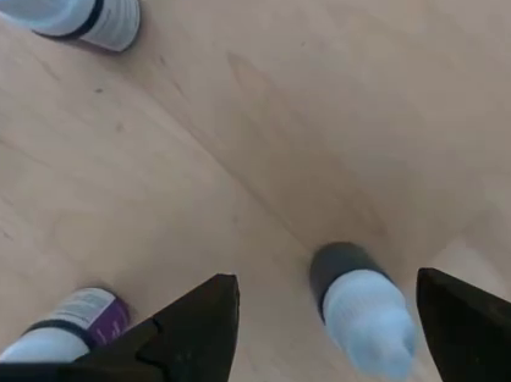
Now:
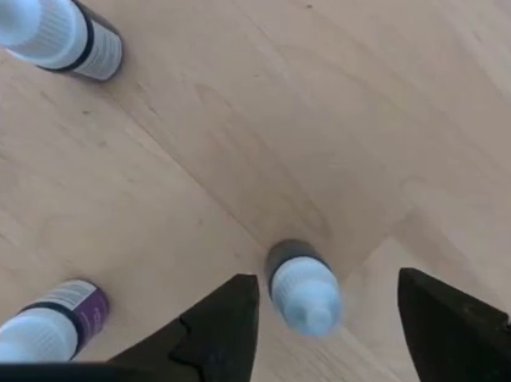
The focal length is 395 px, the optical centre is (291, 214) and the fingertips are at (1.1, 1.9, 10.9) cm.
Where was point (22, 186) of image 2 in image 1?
[27, 177]
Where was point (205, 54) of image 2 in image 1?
[240, 18]
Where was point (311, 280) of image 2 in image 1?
[377, 304]
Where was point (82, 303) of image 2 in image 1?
[98, 319]
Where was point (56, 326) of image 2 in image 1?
[68, 350]
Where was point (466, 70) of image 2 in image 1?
out of view
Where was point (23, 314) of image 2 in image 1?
[33, 333]
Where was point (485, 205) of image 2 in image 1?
out of view
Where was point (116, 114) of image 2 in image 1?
[134, 92]
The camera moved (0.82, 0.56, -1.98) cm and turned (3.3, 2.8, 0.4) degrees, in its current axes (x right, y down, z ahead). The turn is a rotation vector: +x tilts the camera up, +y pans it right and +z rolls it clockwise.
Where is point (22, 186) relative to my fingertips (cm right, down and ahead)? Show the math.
Same point in image 1: (27, 177)
Lens distortion: small
Without the rotation = (27, 177) rotated by (-3.3, -2.8, -0.4) degrees = (-1, 201)
Shift in x = -1 - 22 = -23 px
Pixels from centre = -1 - 291 = -292 px
Depth = (focal length × move right - pixels from centre × move ahead) / shift = (395 × 0.82 - (-292) × (-1.98)) / (-23) = (323.9 - 578.16) / (-23) = -254.26 / (-23) = 11.1 cm
Right of the camera = (x - centre x) × depth / focal length = (22 - 291) × 11.1 / 395 = -7.6 cm
Down from the camera = (y - centre y) × depth / focal length = (186 - 214) × 11.1 / 395 = -0.8 cm
From the fingertips = (right, down, depth) - fingertips = (-7.6, -0.8, 11.1) - (1.1, 1.9, 10.9) = (-8.7, -2.7, 0.2) cm
If I closed now, would that point be between the fingertips? no
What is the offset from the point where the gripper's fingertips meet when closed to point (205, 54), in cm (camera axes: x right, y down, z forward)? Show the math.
Same point in image 1: (240, 18)
Lens distortion: small
Without the rotation = (240, 18) rotated by (-3.3, -2.8, -0.4) degrees = (221, 45)
Shift in x = 221 - 205 = 16 px
Pixels from centre = 221 - 291 = -70 px
Depth = (focal length × move right - pixels from centre × move ahead) / shift = (395 × 0.82 - (-70) × (-1.98)) / 16 = (323.9 - 138.6) / 16 = 185.3 / 16 = 11.6 cm
Right of the camera = (x - centre x) × depth / focal length = (205 - 291) × 11.6 / 395 = -2.5 cm
Down from the camera = (y - centre y) × depth / focal length = (54 - 214) × 11.6 / 395 = -4.7 cm
From the fingertips = (right, down, depth) - fingertips = (-2.5, -4.7, 11.6) - (1.1, 1.9, 10.9) = (-3.6, -6.6, 0.7) cm
If I closed now, would that point be between the fingertips? no
